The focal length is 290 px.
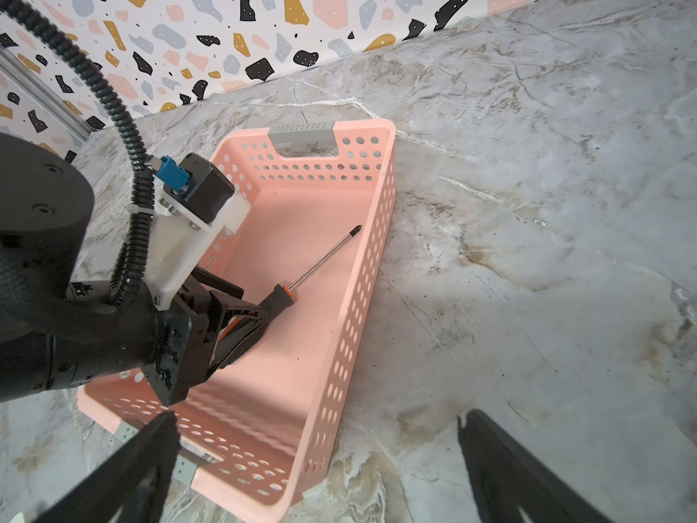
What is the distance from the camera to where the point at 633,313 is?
22.8cm

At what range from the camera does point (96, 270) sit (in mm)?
417

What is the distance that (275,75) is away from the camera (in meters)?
0.57

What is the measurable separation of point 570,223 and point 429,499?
23.4 cm

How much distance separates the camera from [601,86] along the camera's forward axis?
1.075 feet

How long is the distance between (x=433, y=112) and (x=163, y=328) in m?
0.37

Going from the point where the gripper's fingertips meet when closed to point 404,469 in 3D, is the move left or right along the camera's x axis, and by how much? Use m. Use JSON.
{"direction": "right", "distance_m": 0.049}

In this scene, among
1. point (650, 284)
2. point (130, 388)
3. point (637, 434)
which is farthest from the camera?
point (130, 388)

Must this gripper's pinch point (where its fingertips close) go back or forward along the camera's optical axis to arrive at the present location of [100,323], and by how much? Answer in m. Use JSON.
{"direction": "forward", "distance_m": 0.047}

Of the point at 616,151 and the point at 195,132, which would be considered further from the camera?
the point at 195,132

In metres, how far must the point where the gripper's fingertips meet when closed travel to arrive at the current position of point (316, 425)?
0.09

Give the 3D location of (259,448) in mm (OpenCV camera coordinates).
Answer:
(-75, 146, 240)

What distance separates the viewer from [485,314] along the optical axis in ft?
0.83

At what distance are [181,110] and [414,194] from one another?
0.54 meters

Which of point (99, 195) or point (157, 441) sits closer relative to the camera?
point (157, 441)

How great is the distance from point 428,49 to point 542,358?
41.7 cm

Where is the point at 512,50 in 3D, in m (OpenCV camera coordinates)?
(0.206, -0.250, 0.391)

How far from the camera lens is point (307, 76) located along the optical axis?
50.5cm

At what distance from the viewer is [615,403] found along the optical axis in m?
0.21

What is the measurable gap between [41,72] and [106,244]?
480mm

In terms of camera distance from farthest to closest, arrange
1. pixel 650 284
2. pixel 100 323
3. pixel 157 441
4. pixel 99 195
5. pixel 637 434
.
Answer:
1. pixel 99 195
2. pixel 650 284
3. pixel 637 434
4. pixel 100 323
5. pixel 157 441

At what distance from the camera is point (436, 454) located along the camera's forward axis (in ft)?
0.71

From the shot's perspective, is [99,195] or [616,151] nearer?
[616,151]

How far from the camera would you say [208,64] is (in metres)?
0.56

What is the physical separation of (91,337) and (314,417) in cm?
12.5

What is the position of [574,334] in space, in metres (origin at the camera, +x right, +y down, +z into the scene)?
(0.163, 0.049, 0.231)

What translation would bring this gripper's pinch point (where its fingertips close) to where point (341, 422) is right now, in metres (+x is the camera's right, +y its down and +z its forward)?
(0.003, 0.073, 0.145)
